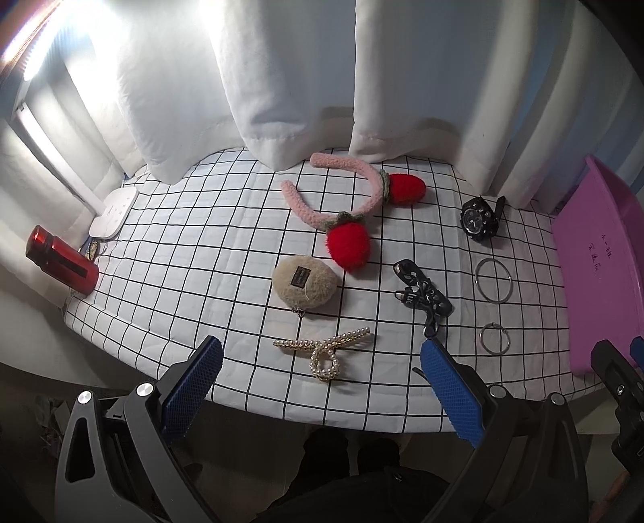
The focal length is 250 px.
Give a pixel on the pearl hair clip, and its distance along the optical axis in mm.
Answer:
(322, 350), 265 mm

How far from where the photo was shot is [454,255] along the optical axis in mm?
326

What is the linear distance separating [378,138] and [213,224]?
0.302 metres

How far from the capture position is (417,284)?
0.978ft

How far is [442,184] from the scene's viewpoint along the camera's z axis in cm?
38.0

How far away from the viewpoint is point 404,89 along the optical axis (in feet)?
0.896

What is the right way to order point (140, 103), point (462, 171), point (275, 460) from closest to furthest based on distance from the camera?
point (140, 103) < point (462, 171) < point (275, 460)

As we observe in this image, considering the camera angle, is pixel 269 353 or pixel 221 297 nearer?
pixel 269 353

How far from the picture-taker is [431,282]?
12.32 inches

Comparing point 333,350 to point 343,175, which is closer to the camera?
point 333,350

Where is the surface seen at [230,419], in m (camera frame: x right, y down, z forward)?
(-0.393, 0.638, 0.858)

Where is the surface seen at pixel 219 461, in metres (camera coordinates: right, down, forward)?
(-0.448, 0.839, 0.767)

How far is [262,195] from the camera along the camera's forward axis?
392 millimetres

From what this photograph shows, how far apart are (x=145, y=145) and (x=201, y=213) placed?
7.15 inches

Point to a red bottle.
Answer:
(60, 262)

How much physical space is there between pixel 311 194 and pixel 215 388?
0.318 metres

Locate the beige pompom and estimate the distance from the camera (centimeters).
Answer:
(305, 285), 27.9 centimeters

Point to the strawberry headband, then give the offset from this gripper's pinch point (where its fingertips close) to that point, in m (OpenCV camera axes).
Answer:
(349,246), offset (0.033, -0.063, 0.172)

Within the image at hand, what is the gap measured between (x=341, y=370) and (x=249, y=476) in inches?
37.28

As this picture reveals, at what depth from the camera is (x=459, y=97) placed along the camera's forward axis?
28.0 centimetres

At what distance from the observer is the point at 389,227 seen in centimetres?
35.2
